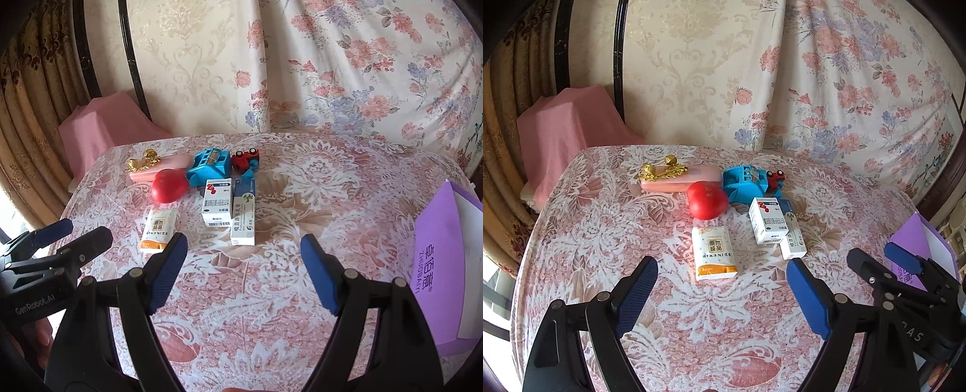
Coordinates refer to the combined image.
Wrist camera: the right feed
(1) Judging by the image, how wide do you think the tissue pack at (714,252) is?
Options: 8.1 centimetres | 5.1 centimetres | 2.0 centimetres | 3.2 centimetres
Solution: 5.1 centimetres
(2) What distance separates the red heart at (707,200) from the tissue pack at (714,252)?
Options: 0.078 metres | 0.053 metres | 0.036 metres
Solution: 0.078 metres
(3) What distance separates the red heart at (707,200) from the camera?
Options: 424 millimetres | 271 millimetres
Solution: 271 millimetres
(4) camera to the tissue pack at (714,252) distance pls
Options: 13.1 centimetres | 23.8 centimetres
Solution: 23.8 centimetres
